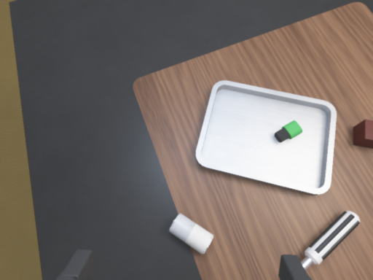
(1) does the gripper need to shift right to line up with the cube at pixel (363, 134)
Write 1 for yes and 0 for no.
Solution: 1
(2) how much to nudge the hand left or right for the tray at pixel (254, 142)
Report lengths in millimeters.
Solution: From here, 94 mm right.
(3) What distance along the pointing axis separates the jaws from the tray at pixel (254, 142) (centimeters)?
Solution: Roughly 23.5 cm.
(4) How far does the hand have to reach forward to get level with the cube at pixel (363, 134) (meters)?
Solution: About 0.215 m.
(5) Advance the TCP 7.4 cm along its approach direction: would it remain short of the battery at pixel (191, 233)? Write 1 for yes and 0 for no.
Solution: 1
